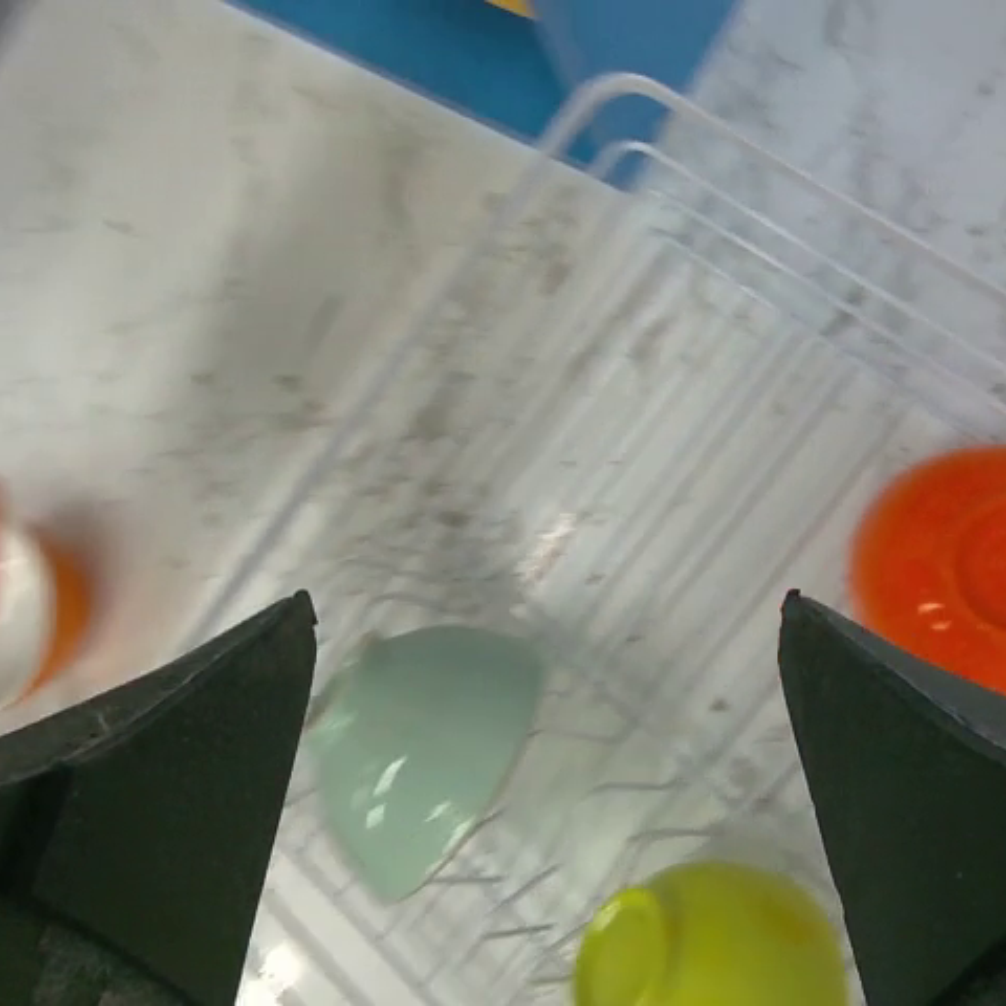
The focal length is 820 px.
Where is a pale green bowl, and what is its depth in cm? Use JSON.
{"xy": [418, 734], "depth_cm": 30.0}
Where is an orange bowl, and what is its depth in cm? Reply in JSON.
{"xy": [1000, 564], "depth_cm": 28.6}
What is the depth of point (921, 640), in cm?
30.9
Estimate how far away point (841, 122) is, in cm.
39.7
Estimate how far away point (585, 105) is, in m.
0.34
